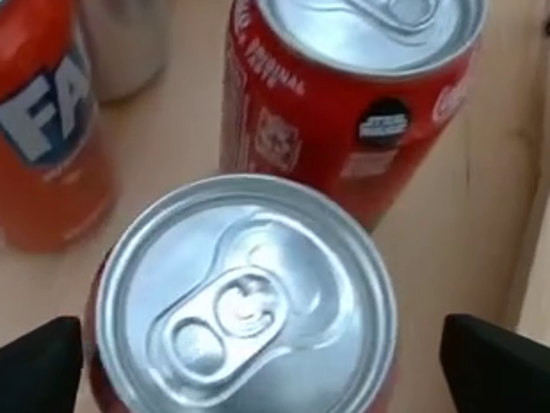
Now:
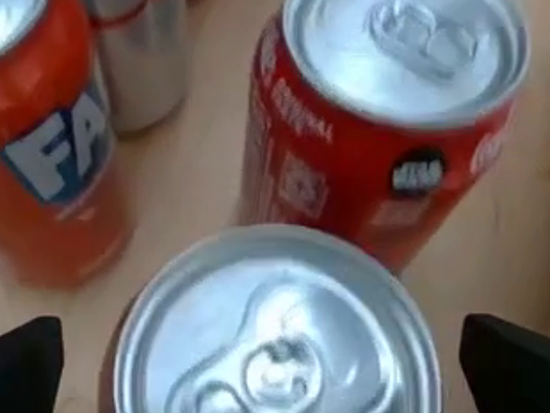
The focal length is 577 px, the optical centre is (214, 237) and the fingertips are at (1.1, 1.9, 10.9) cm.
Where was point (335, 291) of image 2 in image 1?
[299, 230]
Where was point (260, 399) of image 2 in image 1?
[233, 330]
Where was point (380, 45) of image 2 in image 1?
[346, 3]
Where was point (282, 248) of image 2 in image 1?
[250, 194]
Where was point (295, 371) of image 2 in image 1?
[263, 304]
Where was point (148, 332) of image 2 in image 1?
[126, 273]
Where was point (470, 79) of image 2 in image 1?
[432, 33]
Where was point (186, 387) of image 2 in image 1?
[163, 323]
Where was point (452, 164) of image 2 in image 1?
[416, 114]
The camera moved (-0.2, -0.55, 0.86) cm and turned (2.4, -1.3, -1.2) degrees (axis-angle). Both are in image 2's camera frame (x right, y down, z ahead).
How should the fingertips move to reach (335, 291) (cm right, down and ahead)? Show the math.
In image 1: (299, 230)
Lens distortion: small
With the camera's turn undone = (299, 230) rotated by (-2.4, 1.3, 1.2) degrees = (312, 256)
Shift in y = 256 - 291 = -35 px
Pixels from centre = 256 - 237 = 19 px
Depth = (focal length * move down - pixels from centre * move ahead) / shift = (577 * (-0.55) - 19 * 0.86) / (-35) = (-317.35 - 16.34) / (-35) = -333.69 / (-35) = 9.5 cm
Right of the camera = (x - centre x) * depth / focal length = (335 - 214) * 9.5 / 577 = 2.0 cm
Down from the camera = (y - centre y) * depth / focal length = (291 - 237) * 9.5 / 577 = 0.9 cm
From the fingertips = (right, down, depth) - fingertips = (2.0, 0.9, 9.5) - (1.1, 1.9, 10.9) = (0.9, -1.0, -1.4) cm
Between the fingers? maybe
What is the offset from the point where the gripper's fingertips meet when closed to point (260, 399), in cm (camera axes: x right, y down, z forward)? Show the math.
In image 1: (233, 330)
Lens distortion: small
With the camera's turn undone = (233, 330) rotated by (-2.4, 1.3, 1.2) degrees = (244, 356)
Shift in y = 356 - 399 = -43 px
Pixels from centre = 356 - 237 = 119 px
Depth = (focal length * move down - pixels from centre * move ahead) / shift = (577 * (-0.55) - 119 * 0.86) / (-43) = (-317.35 - 102.34) / (-43) = -419.69 / (-43) = 9.8 cm
Right of the camera = (x - centre x) * depth / focal length = (260 - 214) * 9.8 / 577 = 0.8 cm
Down from the camera = (y - centre y) * depth / focal length = (399 - 237) * 9.8 / 577 = 2.8 cm
From the fingertips = (right, down, depth) - fingertips = (0.8, 2.8, 9.8) - (1.1, 1.9, 10.9) = (-0.3, 0.9, -1.1) cm
Between the fingers? yes
